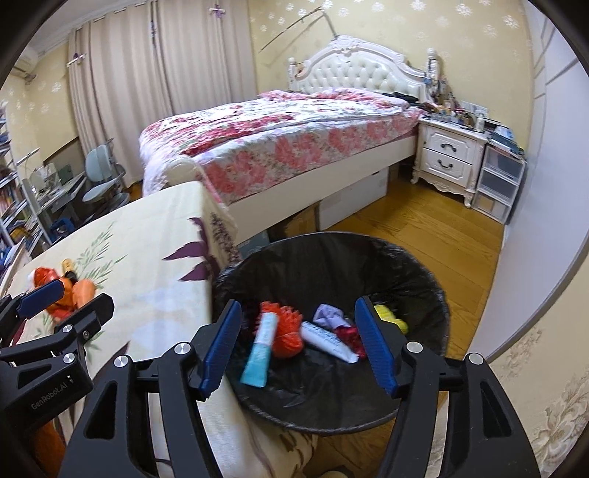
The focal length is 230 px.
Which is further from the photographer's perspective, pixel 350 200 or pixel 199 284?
pixel 350 200

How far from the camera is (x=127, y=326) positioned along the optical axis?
0.152m

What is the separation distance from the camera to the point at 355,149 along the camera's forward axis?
1011mm

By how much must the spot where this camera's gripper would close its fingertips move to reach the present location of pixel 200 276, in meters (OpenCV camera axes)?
(-0.094, -0.008, 0.073)

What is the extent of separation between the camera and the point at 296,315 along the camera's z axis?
29.7cm

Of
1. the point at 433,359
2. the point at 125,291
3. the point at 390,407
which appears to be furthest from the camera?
the point at 125,291

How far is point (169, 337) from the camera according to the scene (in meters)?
0.149

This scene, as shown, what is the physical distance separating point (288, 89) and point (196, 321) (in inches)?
126.85

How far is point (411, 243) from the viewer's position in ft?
3.632

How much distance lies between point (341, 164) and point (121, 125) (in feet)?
8.498

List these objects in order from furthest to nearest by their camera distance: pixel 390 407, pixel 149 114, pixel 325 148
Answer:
pixel 149 114 > pixel 325 148 > pixel 390 407

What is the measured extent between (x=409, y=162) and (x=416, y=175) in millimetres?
178

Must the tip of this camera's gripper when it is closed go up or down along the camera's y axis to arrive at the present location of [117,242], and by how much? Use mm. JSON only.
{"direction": "up", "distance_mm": 44}

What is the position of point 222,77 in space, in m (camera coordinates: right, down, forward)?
(-0.991, -2.255, 2.234)

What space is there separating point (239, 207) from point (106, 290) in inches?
23.93

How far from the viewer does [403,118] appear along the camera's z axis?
1151 millimetres

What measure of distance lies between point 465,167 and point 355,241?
4.890 ft

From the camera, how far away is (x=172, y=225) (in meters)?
0.268

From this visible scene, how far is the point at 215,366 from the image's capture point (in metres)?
0.074

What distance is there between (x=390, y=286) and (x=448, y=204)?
147.5 centimetres

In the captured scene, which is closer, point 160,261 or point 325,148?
point 160,261

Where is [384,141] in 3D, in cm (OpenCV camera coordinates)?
(50.3, -61.3, 113.8)

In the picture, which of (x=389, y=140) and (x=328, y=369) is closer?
(x=328, y=369)

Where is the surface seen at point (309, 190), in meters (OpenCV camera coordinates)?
(0.053, -0.247, 0.959)

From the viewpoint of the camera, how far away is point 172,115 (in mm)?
2115

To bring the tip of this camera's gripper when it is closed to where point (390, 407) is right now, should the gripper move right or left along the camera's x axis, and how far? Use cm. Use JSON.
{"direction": "right", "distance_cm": 8.0}

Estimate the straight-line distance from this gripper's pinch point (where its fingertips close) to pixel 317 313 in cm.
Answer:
20.6
